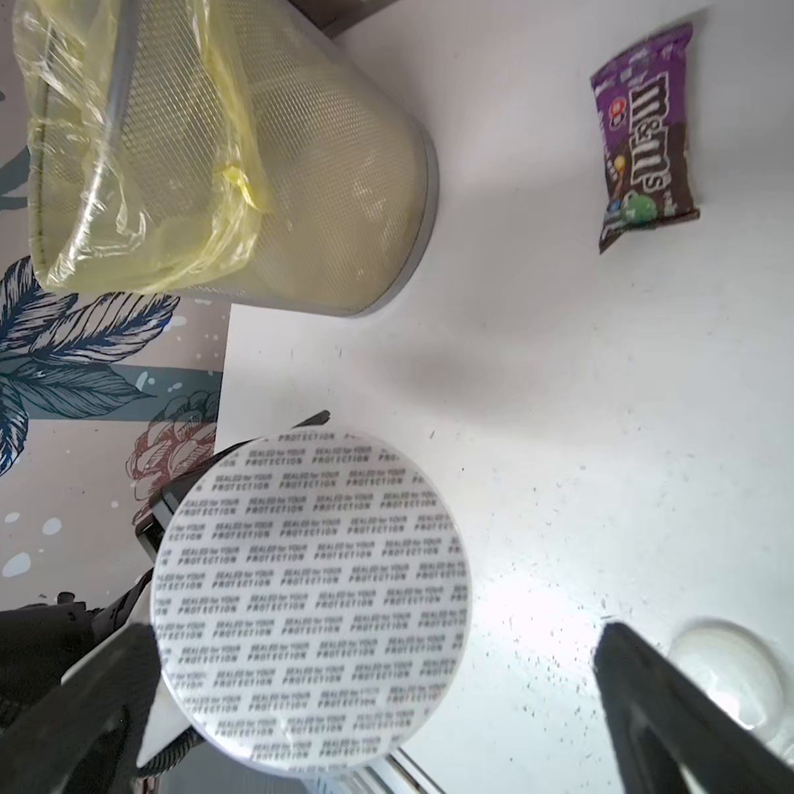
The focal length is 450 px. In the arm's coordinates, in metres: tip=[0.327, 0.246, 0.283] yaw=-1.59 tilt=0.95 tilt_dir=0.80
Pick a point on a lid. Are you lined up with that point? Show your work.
Lid: pixel (311, 594)
Spot straight below the gripper: (456, 613)
Error right in the picture: about -0.027 m
Error up in the picture: about 0.003 m
Picture right, in the arm's axes = (cos(yaw), sin(yaw)) = (cos(-1.59), sin(-1.59)) = (-0.019, -1.000)
Picture up, in the arm's axes = (-sin(yaw), cos(yaw)) = (1.000, -0.019)
Move = error right * picture right + error up * picture up = -0.027 * (-0.019, -1.000) + 0.003 * (1.000, -0.019) = (0.004, 0.027) m
Target = tip + move = (0.327, 0.246) + (0.004, 0.027) = (0.331, 0.273) m
Length of the move = sqrt(0.004^2 + 0.027^2) = 0.027 m
Lined up (within 0.02 m)? 0.027 >= 0.02, so no
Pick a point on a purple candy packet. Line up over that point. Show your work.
Purple candy packet: pixel (645, 136)
Spot straight below the gripper: (456, 613)
Error right in the picture: about 0.002 m
Error up in the picture: about 0.225 m
Picture right, in the arm's axes = (cos(yaw), sin(yaw)) = (cos(-1.59), sin(-1.59)) = (-0.019, -1.000)
Picture up, in the arm's axes = (-sin(yaw), cos(yaw)) = (1.000, -0.019)
Move = error right * picture right + error up * picture up = 0.002 * (-0.019, -1.000) + 0.225 * (1.000, -0.019) = (0.225, -0.006) m
Target = tip + move = (0.327, 0.246) + (0.225, -0.006) = (0.552, 0.240) m
Length of the move = sqrt(0.225^2 + (-0.006)^2) = 0.225 m
Lined up to begin with (within 0.02 m)? 0.225 >= 0.02, so no
